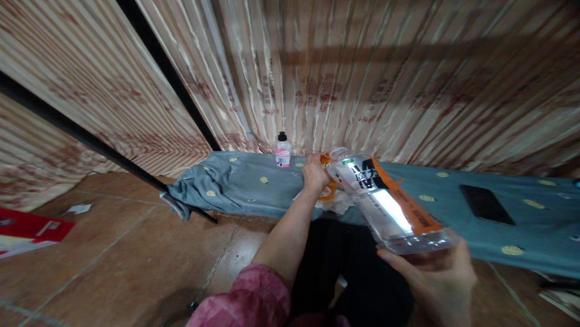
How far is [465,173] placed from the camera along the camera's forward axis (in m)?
0.574

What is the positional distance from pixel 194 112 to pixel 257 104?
41.6 cm

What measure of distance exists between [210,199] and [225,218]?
49.2 cm

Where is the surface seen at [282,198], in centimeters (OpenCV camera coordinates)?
(-1.0, 14.1, 48.7)

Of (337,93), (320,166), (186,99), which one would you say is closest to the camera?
(320,166)

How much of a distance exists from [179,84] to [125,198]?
124.1cm

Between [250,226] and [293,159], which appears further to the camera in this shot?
[250,226]

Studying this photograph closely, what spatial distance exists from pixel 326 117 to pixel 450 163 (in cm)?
90.4

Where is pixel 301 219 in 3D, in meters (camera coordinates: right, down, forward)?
(0.030, 0.132, 0.275)

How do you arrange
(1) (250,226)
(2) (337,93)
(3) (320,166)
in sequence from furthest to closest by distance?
(1) (250,226) → (2) (337,93) → (3) (320,166)

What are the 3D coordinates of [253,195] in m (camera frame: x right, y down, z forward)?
(-0.110, 0.131, 0.497)

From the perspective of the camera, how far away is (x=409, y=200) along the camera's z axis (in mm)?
185

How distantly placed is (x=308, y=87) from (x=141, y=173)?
83.3 centimetres

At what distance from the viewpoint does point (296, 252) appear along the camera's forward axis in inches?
9.44

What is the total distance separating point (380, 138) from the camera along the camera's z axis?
0.889 meters

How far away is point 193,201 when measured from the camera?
19.56 inches

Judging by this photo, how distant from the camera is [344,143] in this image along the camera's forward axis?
91.1 cm

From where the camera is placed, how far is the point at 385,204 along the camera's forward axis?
188 millimetres

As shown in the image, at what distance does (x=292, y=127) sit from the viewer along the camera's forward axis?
3.125 ft

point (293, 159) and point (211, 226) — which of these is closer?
point (293, 159)

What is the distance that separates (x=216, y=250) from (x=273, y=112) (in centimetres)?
105.5

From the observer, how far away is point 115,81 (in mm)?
933
